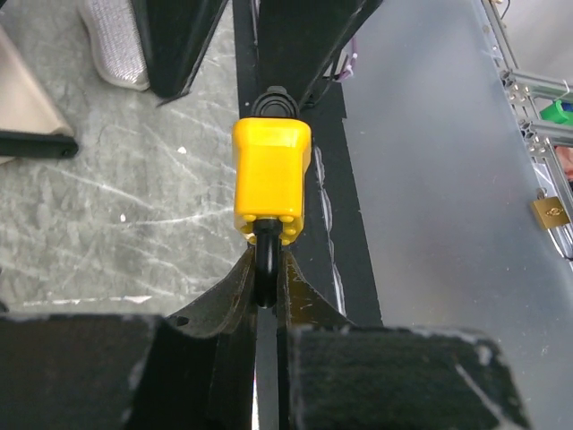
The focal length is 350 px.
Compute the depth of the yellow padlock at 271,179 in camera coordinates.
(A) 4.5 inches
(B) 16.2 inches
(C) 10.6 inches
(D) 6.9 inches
A
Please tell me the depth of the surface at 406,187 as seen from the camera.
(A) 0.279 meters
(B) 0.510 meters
B
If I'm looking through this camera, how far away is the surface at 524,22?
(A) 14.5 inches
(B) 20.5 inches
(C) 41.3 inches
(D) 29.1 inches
C
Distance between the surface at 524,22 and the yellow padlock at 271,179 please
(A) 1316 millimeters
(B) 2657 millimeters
A
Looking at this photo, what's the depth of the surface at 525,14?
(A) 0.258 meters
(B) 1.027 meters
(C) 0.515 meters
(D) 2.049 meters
B
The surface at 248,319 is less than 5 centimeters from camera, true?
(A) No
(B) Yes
A
